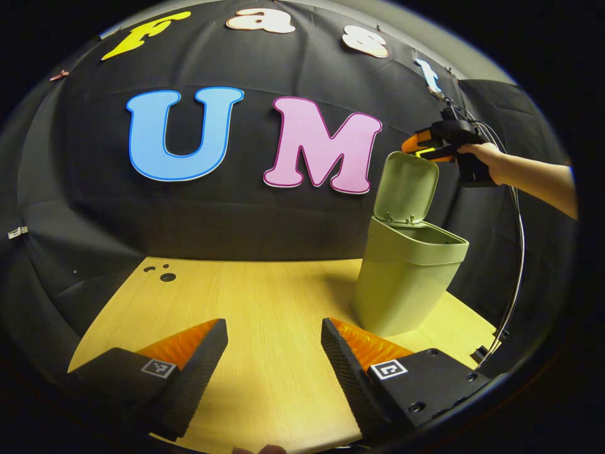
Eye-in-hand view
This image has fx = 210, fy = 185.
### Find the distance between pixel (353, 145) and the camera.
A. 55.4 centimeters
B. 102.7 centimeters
A.

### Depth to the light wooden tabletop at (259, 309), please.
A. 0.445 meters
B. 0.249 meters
A.

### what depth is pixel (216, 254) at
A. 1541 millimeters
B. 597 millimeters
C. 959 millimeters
B.

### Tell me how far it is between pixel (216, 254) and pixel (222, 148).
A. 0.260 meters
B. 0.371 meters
B.

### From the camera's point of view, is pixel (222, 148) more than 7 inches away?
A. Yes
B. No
A.

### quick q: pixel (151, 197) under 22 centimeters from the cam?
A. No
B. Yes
A.

